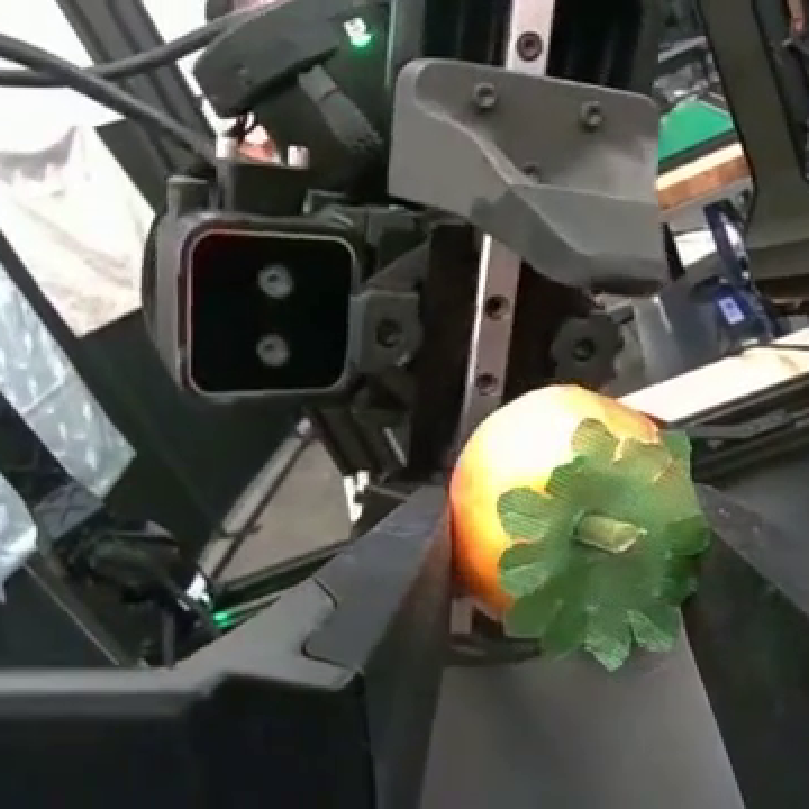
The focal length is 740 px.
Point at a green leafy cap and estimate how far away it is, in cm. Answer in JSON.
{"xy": [598, 547], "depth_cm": 9.4}
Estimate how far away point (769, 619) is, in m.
0.076
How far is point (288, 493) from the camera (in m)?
3.220
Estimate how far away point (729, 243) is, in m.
2.396
